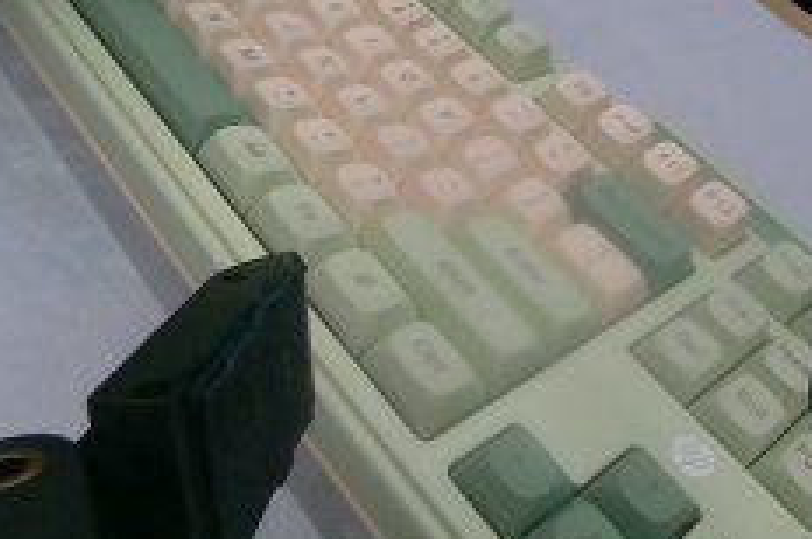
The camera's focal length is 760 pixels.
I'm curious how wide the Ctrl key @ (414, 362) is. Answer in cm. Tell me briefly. The true width of the Ctrl key @ (414, 362) is 2.2 cm.
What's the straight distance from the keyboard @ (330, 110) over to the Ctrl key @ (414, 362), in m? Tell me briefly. The real-world distance between the keyboard @ (330, 110) and the Ctrl key @ (414, 362) is approximately 0.086 m.
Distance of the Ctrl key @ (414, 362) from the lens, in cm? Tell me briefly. Looking through the camera, the Ctrl key @ (414, 362) is about 15.6 cm away.
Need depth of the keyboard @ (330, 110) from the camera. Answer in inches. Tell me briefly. The camera is separated from the keyboard @ (330, 110) by 8.2 in.
